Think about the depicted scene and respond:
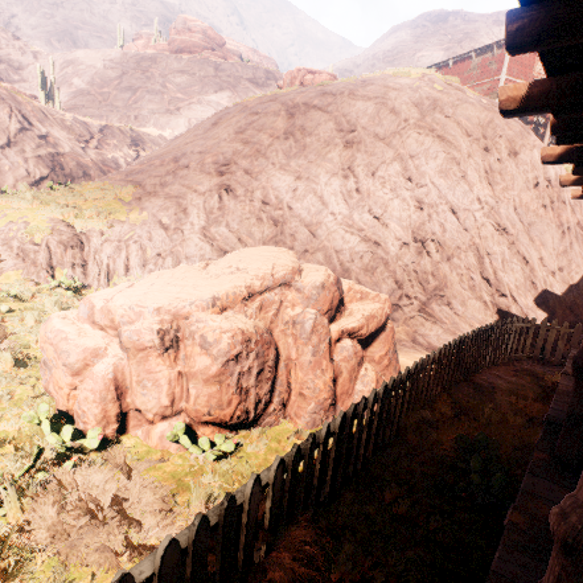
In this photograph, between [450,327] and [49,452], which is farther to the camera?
[450,327]

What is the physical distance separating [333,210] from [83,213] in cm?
761

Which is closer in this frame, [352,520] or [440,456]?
[352,520]

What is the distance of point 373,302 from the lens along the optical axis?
22.7 feet

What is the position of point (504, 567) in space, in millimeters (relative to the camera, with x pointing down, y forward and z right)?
(1537, 2254, 1182)

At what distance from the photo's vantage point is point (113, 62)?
54.6m

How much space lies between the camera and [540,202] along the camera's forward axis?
12887 mm

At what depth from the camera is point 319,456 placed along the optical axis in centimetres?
355

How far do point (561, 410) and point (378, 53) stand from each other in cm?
7937

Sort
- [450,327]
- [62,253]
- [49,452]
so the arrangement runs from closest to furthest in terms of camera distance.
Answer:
[49,452], [450,327], [62,253]

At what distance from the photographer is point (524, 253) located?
482 inches

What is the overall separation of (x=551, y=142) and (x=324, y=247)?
29.3m

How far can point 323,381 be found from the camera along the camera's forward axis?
5450 millimetres

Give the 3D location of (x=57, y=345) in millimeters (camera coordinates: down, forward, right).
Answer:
(627, 4773, -2660)

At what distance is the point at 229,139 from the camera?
54.6 feet

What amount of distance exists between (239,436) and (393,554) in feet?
7.30

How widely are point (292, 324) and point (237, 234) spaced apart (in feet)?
25.2

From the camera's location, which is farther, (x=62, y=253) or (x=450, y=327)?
(x=62, y=253)

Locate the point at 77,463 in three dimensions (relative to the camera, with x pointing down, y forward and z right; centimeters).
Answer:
(167, 400, -208)

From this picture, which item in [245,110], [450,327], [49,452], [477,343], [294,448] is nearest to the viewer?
[294,448]

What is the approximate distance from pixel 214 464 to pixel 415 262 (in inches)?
353

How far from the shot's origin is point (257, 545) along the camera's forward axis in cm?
312

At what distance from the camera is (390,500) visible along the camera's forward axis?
420 cm
